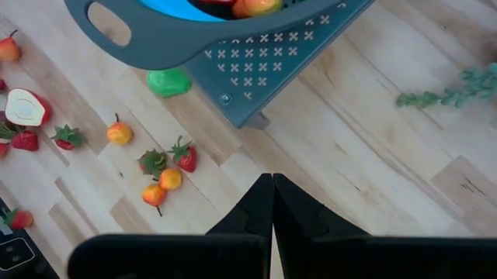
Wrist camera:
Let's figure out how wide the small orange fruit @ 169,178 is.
2.8cm
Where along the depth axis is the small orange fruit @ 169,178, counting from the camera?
33.3cm
